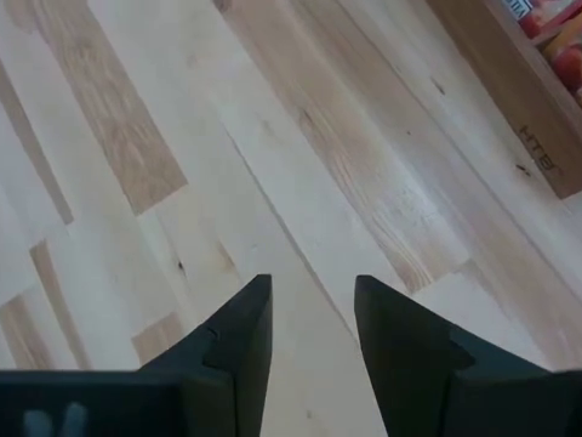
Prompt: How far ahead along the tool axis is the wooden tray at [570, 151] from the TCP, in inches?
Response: about 4.7 inches

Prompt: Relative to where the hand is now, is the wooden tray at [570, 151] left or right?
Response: right

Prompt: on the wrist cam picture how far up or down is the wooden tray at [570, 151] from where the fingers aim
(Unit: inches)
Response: 0.6 inches up

